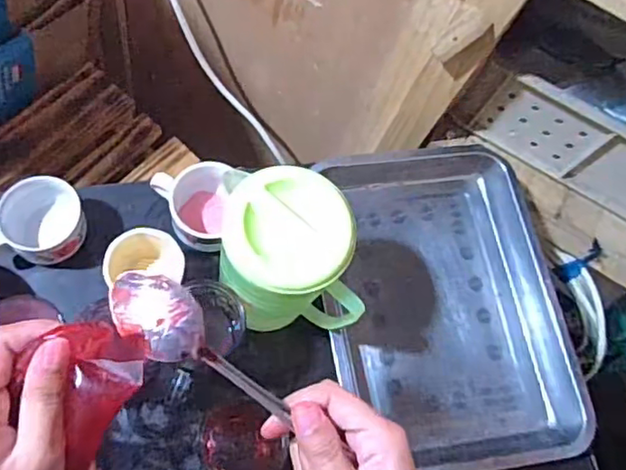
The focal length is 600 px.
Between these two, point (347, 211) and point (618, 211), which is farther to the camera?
point (618, 211)

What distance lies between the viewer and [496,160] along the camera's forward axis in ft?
2.485

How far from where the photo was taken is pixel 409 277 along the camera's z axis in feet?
2.357

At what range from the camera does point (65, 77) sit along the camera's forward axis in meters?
0.853

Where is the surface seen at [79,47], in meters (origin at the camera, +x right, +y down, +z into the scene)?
(-0.353, -0.284, 0.867)

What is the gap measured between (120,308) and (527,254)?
556mm

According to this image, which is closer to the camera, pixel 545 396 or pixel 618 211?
pixel 545 396

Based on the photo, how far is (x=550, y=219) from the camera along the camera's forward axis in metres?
0.839

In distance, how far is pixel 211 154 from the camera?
3.183 feet

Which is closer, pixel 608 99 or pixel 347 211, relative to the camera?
pixel 347 211

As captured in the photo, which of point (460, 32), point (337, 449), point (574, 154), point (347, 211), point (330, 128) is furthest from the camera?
point (330, 128)

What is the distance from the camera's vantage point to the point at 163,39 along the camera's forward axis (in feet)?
3.066

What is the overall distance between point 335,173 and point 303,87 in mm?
233

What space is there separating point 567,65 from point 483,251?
0.277 meters

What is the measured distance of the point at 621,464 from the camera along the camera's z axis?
1.174 meters

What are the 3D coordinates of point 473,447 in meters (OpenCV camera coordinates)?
(0.169, 0.224, 0.678)

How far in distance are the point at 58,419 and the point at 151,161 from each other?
588mm

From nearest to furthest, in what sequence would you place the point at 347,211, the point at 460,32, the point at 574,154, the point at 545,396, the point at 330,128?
the point at 347,211 → the point at 460,32 → the point at 545,396 → the point at 574,154 → the point at 330,128

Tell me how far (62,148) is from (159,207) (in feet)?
0.694

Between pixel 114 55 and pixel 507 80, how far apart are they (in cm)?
66.1

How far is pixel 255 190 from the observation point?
500 mm

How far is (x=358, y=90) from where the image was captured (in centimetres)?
84.3

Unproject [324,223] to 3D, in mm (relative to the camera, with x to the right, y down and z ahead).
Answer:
(9, -10, 501)
